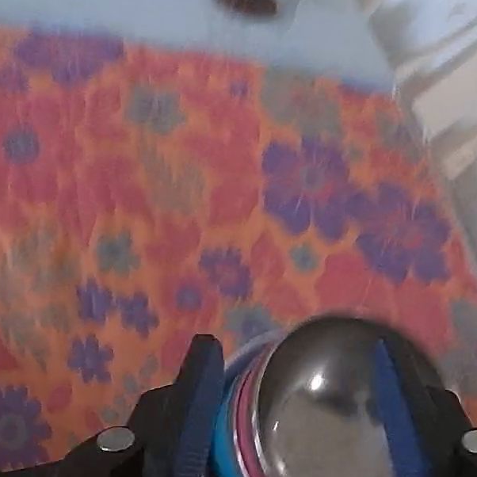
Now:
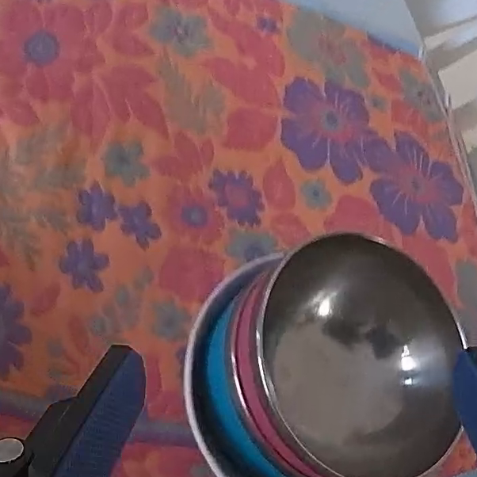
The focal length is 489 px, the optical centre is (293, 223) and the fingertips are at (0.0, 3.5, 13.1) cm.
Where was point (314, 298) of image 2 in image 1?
[304, 377]
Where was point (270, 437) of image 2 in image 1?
out of view
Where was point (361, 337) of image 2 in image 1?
[355, 406]
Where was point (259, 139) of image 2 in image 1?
[243, 210]
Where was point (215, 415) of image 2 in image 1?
out of view
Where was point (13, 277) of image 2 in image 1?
[26, 379]
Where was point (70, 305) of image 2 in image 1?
[83, 399]
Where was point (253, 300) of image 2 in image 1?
[248, 386]
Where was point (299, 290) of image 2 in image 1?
[290, 373]
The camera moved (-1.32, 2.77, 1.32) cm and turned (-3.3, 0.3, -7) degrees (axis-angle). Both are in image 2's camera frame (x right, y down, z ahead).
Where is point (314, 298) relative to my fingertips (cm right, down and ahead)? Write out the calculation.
In image 1: (304, 377)
Lens distortion: too large to triangulate
Depth ≈ 22.2 cm
Right of the camera = (x - centre x) * depth / focal length = (314 - 293) * 22.2 / 489 = 1.0 cm
Down from the camera = (y - centre y) * depth / focal length = (298 - 223) * 22.2 / 489 = 3.4 cm
From the fingertips = (right, down, depth) - fingertips = (1.0, 3.4, 22.2) - (0.0, 3.5, 13.1) = (1.0, -0.1, 9.1) cm
Between the fingers? no
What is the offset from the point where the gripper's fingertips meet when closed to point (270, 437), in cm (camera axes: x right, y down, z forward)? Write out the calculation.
In image 1: out of view, so can't triangulate
Depth ≈ 17.1 cm
Right of the camera ≈ -0.9 cm
Down from the camera ≈ 8.1 cm
From the fingertips = (right, down, depth) - fingertips = (-0.9, 8.1, 17.1) - (0.0, 3.5, 13.1) = (-0.9, 4.6, 4.0) cm
Between the fingers? no
